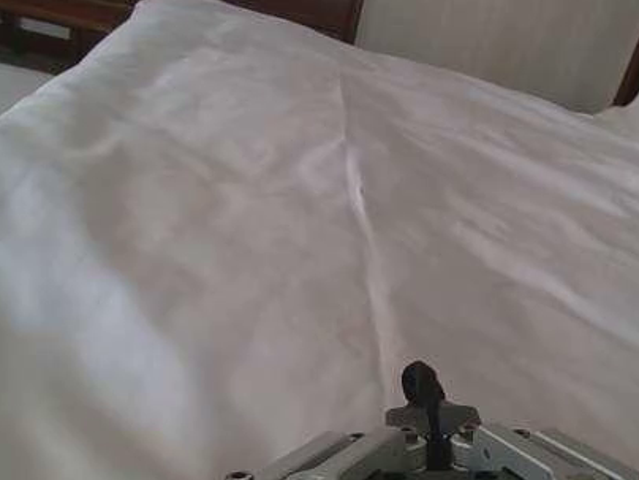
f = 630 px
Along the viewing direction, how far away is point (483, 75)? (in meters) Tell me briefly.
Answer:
Its depth is about 3.34 m.
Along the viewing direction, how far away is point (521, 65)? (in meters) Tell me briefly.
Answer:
Its depth is about 3.32 m.
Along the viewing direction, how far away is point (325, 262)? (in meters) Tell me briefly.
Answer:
Its depth is about 0.37 m.
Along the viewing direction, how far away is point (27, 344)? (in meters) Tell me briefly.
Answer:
Its depth is about 0.28 m.
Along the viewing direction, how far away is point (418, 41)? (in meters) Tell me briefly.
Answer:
Its depth is about 3.26 m.
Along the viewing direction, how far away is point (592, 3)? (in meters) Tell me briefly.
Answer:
Its depth is about 3.20 m.
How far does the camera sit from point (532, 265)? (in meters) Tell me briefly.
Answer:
Maybe 0.45 m.
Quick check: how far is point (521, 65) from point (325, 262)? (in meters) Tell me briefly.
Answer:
~3.29 m
